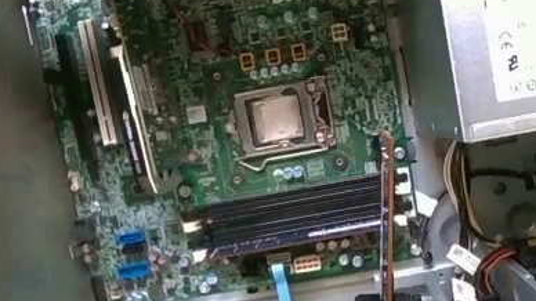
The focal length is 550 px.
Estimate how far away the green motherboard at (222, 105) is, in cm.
39.4
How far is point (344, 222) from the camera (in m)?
0.389
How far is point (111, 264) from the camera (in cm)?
39.8
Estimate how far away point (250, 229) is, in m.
0.393
